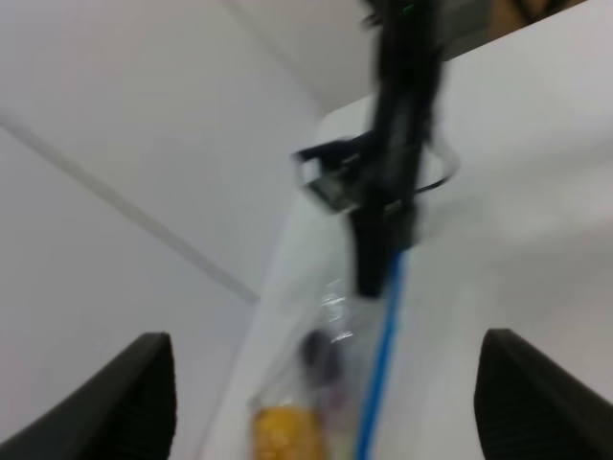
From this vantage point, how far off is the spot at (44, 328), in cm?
~50.7 cm

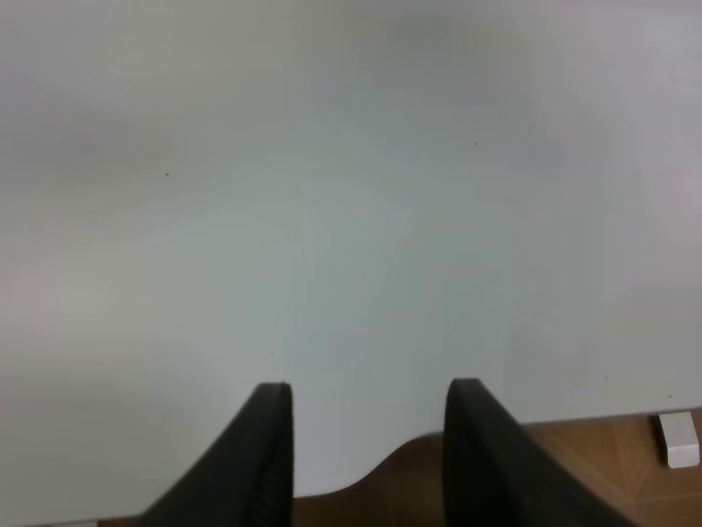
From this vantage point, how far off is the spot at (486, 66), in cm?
~43.5 cm

